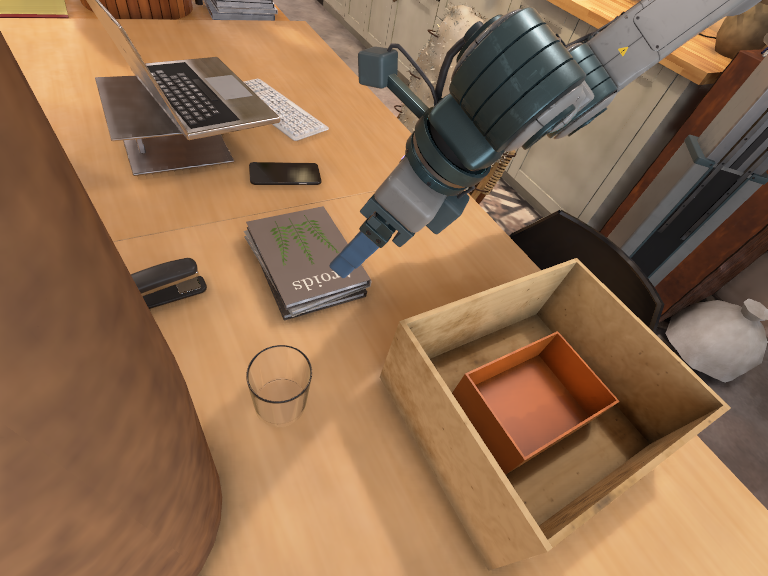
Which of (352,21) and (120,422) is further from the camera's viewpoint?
(352,21)

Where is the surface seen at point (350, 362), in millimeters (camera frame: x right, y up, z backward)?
(-52, -116, -643)

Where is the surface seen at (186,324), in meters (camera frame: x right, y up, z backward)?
(-0.305, -0.056, -0.634)

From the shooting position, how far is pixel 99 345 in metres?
0.179

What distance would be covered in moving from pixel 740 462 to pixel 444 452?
1.628 m

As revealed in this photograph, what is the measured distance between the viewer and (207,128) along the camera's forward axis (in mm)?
782

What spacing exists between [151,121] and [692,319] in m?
2.000

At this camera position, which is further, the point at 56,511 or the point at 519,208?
the point at 519,208

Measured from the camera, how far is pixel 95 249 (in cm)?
17.7

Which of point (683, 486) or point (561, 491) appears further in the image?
point (683, 486)

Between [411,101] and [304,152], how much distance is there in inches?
28.25

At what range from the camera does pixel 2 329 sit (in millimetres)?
130

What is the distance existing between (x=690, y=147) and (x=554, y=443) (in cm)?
82.3

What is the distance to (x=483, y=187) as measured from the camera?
1.281 m

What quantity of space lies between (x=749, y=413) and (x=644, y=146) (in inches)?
45.26

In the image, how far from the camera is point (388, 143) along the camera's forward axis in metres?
1.074

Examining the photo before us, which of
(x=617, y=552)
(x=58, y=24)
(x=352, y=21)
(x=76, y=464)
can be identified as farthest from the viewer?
(x=352, y=21)

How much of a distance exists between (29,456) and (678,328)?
6.902 ft

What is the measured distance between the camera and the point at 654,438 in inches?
24.65

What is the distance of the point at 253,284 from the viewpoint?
2.315 ft

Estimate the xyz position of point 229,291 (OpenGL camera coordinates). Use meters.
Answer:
(-0.258, -0.006, -0.688)

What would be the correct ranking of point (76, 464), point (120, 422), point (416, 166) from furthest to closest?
1. point (416, 166)
2. point (120, 422)
3. point (76, 464)

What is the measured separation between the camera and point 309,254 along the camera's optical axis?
71.2cm
